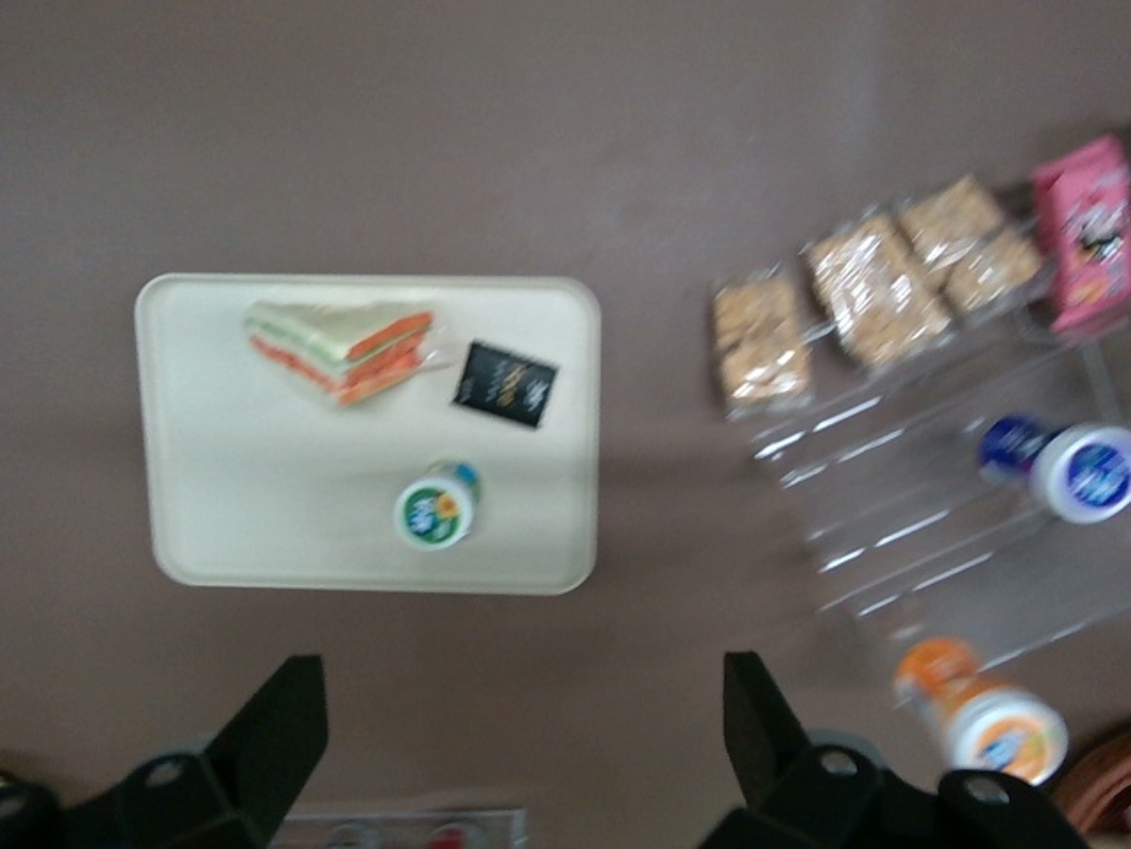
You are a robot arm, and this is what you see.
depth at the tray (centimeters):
58.8
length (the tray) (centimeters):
38.7
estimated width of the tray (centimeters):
26.9
